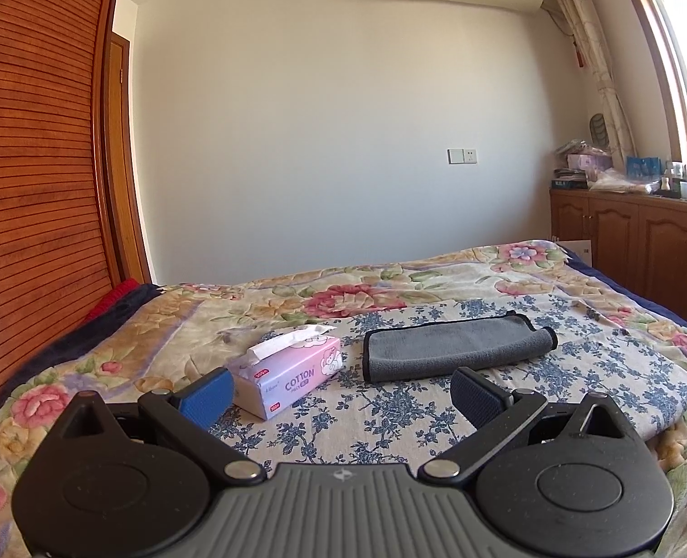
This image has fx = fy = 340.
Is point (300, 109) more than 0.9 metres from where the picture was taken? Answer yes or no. Yes
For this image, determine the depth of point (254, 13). Maybe 1.52 metres.
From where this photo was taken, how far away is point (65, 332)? That's 0.63 metres.
